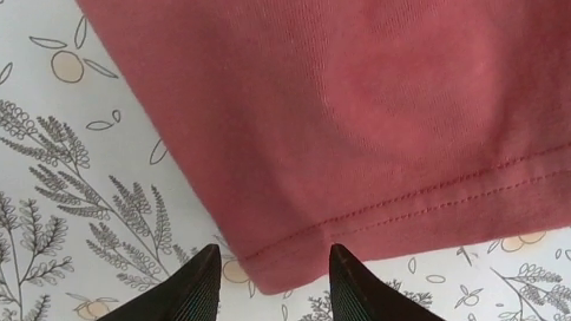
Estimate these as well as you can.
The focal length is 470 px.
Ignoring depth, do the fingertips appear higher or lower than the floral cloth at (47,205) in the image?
lower
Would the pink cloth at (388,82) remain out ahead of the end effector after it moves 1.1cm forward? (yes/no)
yes
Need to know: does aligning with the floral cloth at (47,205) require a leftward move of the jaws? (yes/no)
yes
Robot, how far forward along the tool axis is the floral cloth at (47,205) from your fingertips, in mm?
16mm
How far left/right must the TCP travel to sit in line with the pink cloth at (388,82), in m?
right 0.032m
